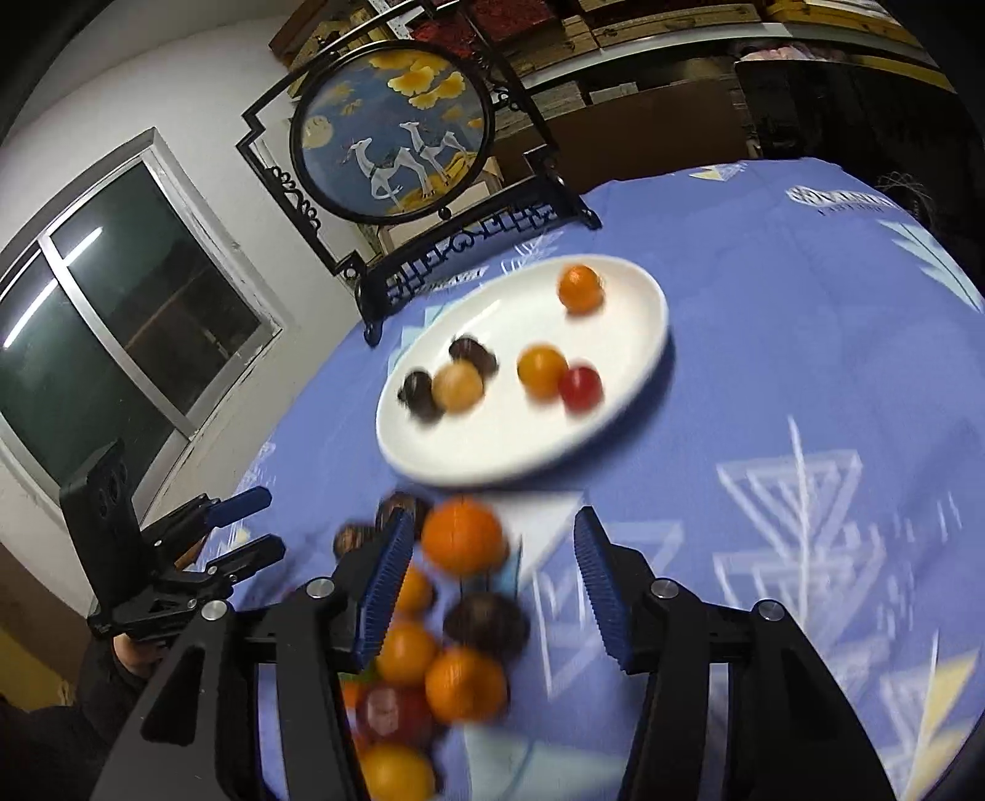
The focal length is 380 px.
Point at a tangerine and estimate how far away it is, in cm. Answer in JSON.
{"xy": [463, 540], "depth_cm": 19.2}
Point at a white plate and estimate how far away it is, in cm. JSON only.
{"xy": [504, 437], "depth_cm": 27.3}
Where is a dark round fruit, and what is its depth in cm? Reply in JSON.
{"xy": [490, 624], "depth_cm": 16.1}
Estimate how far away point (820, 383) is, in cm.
17.1
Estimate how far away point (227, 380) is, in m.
1.18
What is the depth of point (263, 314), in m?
1.28
